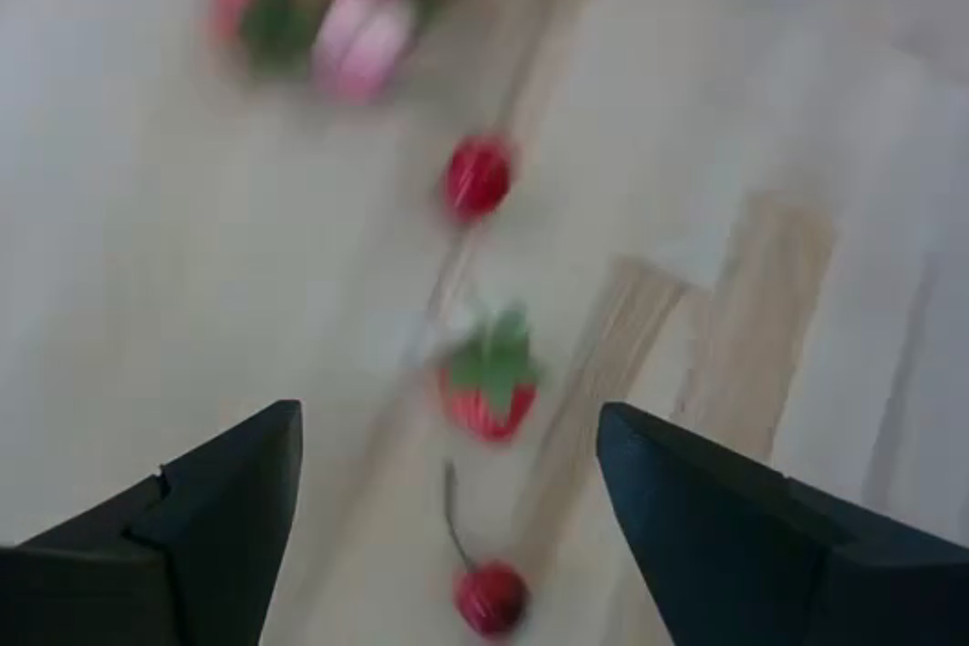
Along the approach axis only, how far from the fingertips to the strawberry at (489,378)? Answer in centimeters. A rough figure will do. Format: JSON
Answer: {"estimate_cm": 6}
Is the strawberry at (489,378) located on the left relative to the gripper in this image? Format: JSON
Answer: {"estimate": false}
